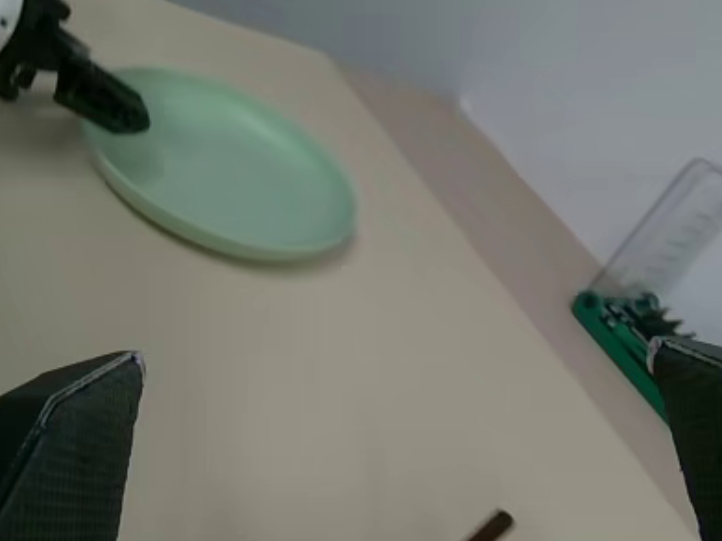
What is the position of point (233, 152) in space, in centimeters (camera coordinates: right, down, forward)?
(-9.2, -8.5, 53.0)

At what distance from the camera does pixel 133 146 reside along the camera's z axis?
1.520 feet

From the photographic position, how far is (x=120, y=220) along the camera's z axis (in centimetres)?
41.0

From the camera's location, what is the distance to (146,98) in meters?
0.516

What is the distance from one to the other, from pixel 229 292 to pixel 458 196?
0.340 m

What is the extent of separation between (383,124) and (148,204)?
37.5 centimetres

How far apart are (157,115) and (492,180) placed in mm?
378

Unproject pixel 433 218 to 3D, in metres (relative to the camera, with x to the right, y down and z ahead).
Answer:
(0.061, -0.043, 0.628)

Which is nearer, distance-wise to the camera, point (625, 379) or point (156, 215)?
point (156, 215)

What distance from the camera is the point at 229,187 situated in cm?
48.8

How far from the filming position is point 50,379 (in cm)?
7.8

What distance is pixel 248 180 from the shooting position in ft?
1.667

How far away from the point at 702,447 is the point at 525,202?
2.285 ft

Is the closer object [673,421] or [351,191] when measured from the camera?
[673,421]

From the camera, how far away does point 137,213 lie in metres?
0.423

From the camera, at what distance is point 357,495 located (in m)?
0.341

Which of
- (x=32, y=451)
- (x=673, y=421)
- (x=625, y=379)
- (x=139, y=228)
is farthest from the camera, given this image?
(x=625, y=379)

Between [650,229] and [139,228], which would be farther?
[650,229]

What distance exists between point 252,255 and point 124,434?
13.66 inches

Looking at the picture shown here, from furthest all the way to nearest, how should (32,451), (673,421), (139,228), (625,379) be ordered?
(625,379) → (139,228) → (673,421) → (32,451)

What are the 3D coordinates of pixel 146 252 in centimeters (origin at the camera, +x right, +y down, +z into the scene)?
(-11.8, -1.0, 40.0)

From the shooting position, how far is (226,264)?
42.7 centimetres

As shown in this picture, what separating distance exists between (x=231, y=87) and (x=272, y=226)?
0.153 metres
